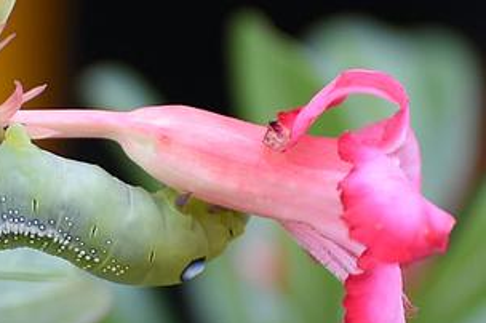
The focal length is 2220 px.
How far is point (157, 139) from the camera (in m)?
0.266
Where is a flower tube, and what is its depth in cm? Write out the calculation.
Pixel: (306, 199)
Opposite edges: (18, 112), (402, 279)
Span in pixels = sqrt((402 - 18)^2 + (279 - 112)^2) = 419 px
Physical span ≈ 4.9 cm
Distance from the camera = focal length * physical span / span in pixels = 2220 * 4.9 / 419 = 26.0 cm
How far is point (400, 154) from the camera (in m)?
0.256
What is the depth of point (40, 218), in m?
0.262
